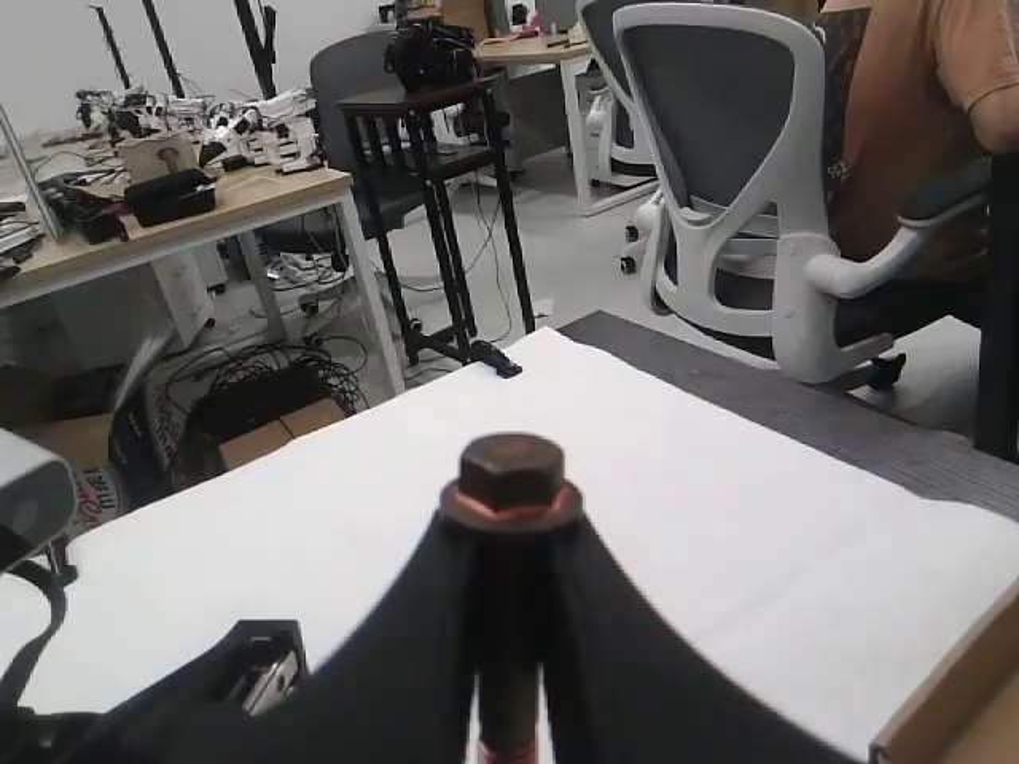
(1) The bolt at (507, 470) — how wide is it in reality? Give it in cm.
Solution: Approximately 1.4cm
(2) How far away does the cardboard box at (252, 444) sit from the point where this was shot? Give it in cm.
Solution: Approximately 189.0cm
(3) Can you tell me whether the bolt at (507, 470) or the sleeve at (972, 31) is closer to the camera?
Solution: The bolt
